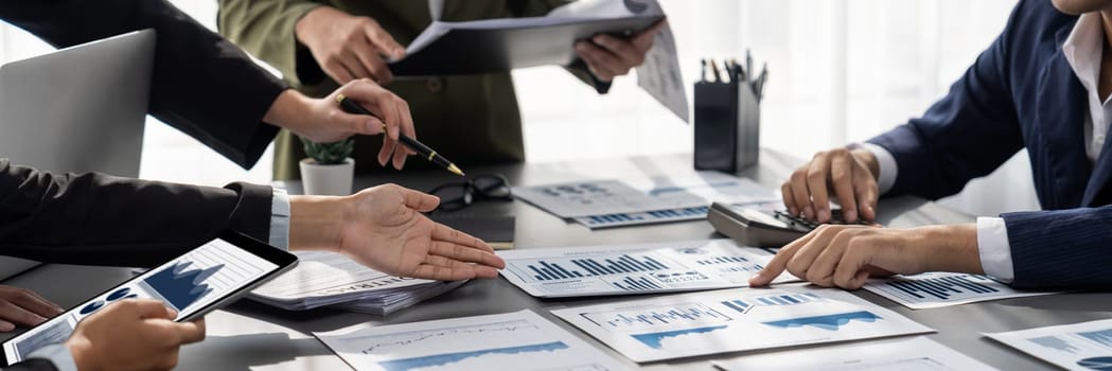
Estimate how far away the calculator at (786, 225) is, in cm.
157.7
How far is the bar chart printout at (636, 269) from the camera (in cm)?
143.8
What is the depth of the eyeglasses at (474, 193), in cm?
187.1
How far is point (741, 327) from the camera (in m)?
1.21
